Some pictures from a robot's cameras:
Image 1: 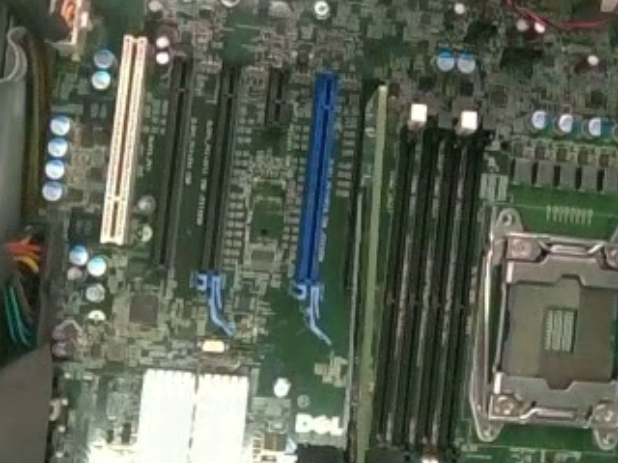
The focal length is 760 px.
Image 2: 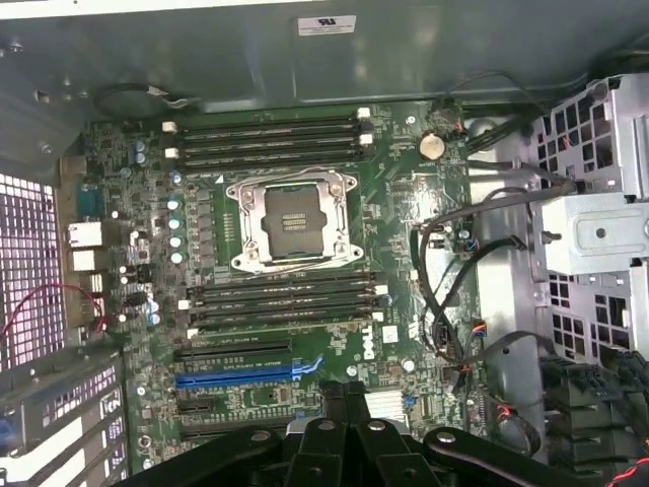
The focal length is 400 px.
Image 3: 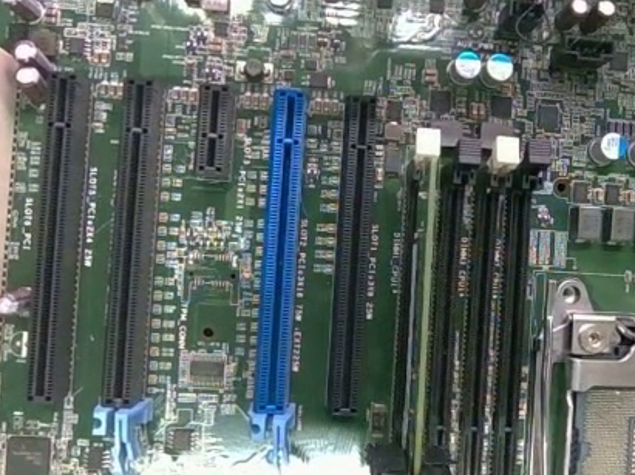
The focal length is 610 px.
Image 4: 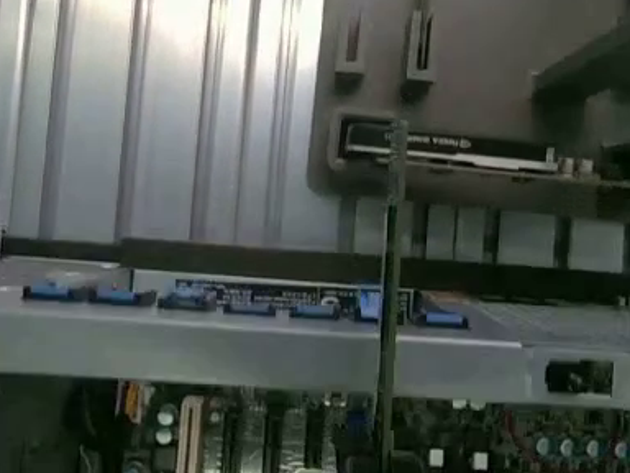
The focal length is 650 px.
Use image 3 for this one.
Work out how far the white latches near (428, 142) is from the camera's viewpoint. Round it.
roughly 16 centimetres
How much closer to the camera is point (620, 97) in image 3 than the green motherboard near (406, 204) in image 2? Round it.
14 centimetres
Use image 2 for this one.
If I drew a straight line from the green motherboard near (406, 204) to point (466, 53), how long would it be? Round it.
roughly 11 centimetres
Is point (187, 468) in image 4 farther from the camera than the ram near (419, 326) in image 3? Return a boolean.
true
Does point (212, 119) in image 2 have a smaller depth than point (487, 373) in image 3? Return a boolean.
false
